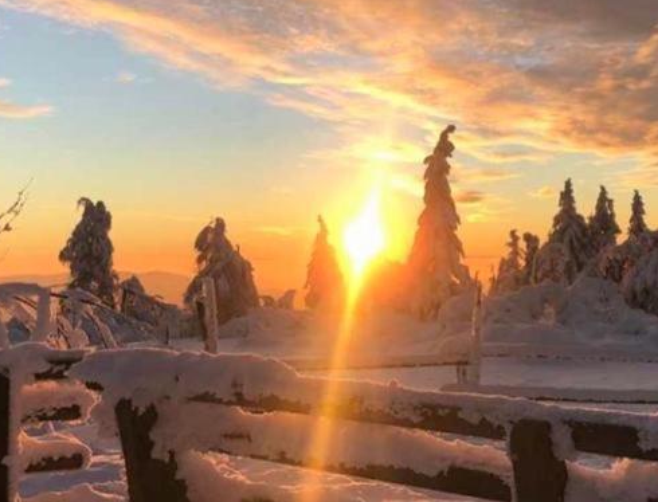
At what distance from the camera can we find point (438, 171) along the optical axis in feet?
135

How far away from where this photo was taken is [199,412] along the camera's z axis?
5.55 meters

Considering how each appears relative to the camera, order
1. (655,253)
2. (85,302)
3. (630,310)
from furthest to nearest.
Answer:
(655,253)
(630,310)
(85,302)

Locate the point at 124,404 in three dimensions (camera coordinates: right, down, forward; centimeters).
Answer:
(-120, 91, 560)

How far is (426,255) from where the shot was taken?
41.6 m

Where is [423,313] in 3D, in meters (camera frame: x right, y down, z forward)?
(4.15, 2.74, 41.27)

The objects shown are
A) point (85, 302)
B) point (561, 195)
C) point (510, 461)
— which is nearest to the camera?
point (510, 461)

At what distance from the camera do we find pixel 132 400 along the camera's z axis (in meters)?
5.58

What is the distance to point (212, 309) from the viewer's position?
1739 cm

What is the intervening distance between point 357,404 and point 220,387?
89 cm

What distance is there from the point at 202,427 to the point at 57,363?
1305 mm

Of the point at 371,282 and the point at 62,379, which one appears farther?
the point at 371,282

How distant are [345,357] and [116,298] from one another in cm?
2688

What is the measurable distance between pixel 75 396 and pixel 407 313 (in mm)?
35061

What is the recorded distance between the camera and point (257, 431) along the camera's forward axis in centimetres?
537

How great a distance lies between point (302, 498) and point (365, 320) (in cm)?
3206

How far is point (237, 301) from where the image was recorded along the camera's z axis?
44695 mm

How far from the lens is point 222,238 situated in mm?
44773

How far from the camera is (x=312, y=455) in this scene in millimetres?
5090

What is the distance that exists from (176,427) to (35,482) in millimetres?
4573

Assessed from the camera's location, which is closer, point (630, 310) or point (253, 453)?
point (253, 453)

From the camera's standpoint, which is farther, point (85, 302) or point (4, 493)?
point (85, 302)

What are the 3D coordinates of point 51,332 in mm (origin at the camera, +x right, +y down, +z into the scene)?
(-3503, 1029, 12032)
